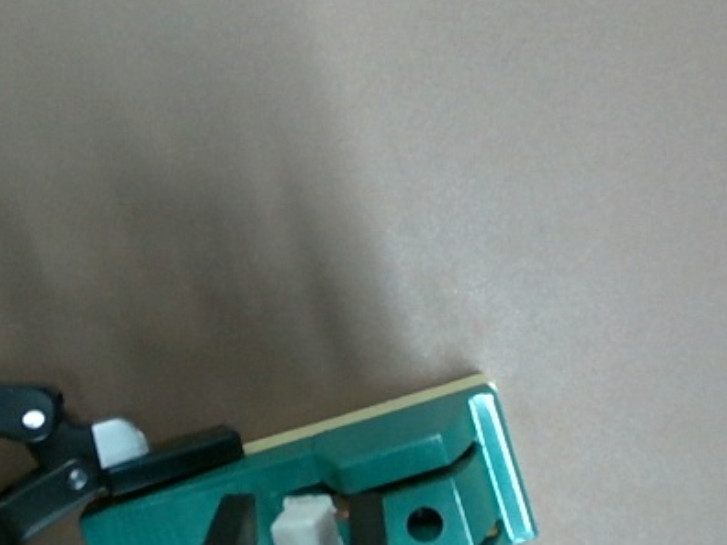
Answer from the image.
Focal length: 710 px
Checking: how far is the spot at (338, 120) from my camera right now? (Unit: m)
Roughly 0.216 m.

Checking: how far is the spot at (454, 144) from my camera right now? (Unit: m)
Roughly 0.217 m.

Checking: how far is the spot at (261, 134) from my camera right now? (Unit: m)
Roughly 0.215 m.

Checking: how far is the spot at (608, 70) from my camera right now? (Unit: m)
Roughly 0.218 m.

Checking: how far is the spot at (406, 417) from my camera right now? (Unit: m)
Roughly 0.195 m.

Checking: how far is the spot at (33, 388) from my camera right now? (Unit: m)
Roughly 0.172 m.

